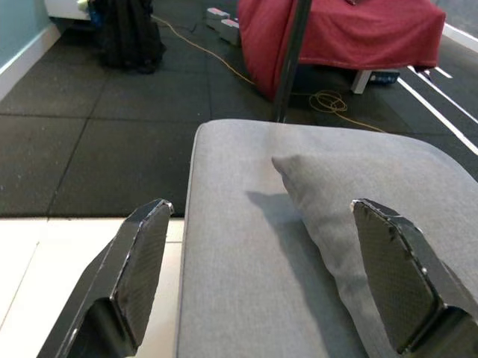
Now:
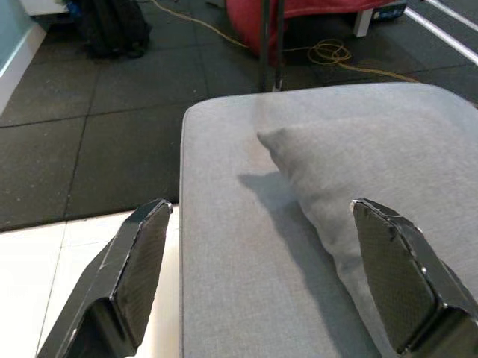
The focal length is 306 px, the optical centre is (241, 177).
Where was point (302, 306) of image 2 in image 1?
[304, 322]
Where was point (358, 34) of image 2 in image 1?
[355, 91]
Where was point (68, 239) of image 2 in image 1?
[47, 236]
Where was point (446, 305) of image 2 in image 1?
on the gripper
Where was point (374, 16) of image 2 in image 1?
[371, 78]
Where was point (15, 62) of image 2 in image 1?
[25, 55]
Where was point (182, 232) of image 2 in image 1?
[188, 237]
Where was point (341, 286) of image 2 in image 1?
[343, 309]
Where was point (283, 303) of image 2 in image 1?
[286, 317]
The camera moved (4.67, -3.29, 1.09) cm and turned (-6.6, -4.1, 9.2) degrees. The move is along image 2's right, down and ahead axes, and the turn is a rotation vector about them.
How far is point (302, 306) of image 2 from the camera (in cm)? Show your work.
In image 1: (304, 322)
Lens distortion: small
Corrected for the turn = (304, 322) rotated by (6.6, 4.1, -9.2) degrees = (343, 270)
Parallax in x = 343 - 302 = 41 px
Pixels from centre = 343 - 241 = 102 px
Depth = (focal length * move right - pixels from centre * move ahead) / parallax = (306 * 4.67 - 102 * 1.09) / 41 = (1429.02 - 111.18) / 41 = 1317.84 / 41 = 32.1 cm
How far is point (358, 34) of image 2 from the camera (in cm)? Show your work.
In image 1: (355, 91)
Lens distortion: small
Corrected for the turn = (355, 91) rotated by (6.6, 4.1, -9.2) degrees = (367, 28)
Parallax in x = 367 - 358 = 9 px, too small to triangulate
Estimated depth ≈ 142.1 cm
